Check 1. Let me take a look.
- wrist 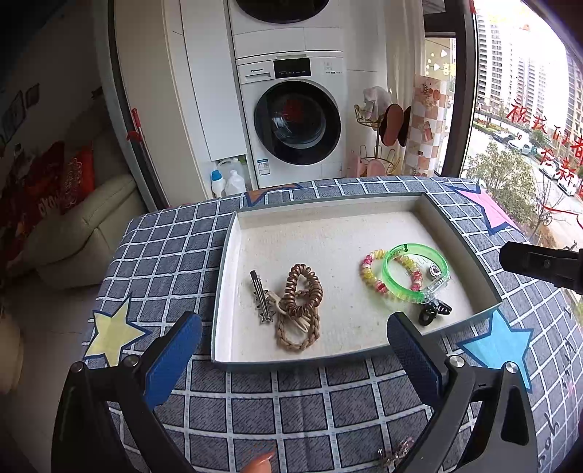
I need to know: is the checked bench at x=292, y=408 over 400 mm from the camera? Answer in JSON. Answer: {"estimate": false}
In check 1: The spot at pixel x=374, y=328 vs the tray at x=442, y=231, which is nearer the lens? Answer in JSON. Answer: {"estimate": "spot at pixel x=374, y=328"}
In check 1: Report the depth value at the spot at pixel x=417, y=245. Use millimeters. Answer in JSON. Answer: {"estimate_mm": 232}
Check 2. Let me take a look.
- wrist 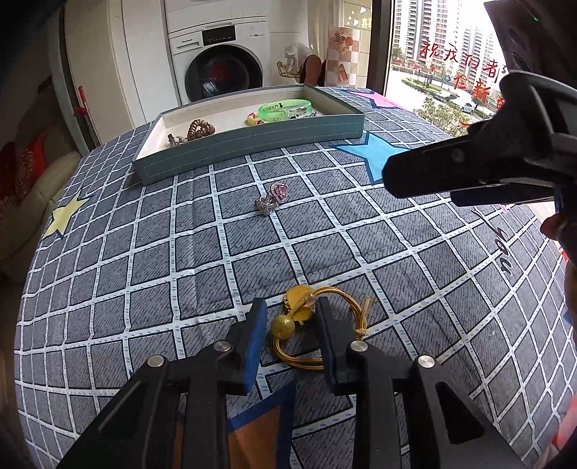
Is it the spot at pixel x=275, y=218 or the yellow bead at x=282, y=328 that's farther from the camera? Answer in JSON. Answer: {"estimate": "spot at pixel x=275, y=218"}
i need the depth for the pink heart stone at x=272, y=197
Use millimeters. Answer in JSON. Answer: {"estimate_mm": 179}
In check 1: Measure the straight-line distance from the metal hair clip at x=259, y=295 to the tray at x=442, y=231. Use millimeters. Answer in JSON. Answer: {"estimate_mm": 255}
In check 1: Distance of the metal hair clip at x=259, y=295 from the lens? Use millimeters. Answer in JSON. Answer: {"estimate_mm": 230}
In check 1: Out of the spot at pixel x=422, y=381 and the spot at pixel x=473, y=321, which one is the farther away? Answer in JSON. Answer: {"estimate": "spot at pixel x=473, y=321"}
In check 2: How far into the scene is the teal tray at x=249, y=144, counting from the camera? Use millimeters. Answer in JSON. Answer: {"estimate_mm": 228}
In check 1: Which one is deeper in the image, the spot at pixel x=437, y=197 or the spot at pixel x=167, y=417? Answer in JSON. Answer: {"estimate": "spot at pixel x=437, y=197"}
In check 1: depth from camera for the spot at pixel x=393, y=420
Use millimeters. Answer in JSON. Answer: {"estimate_mm": 134}
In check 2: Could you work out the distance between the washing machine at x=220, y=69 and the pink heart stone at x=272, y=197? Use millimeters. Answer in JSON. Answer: {"estimate_mm": 1267}
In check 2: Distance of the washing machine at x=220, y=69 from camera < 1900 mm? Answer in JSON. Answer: {"estimate": true}
